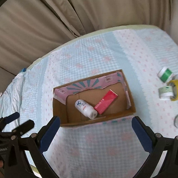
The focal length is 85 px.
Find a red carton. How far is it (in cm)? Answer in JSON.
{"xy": [105, 101], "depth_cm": 33.3}
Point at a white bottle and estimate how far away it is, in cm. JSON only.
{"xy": [85, 107], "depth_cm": 32.3}
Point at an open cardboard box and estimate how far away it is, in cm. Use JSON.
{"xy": [95, 121], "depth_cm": 26.6}
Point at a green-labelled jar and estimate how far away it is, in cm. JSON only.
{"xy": [165, 74], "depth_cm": 27.7}
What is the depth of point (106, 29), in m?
0.55
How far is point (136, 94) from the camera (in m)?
0.34
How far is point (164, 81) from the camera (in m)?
0.30
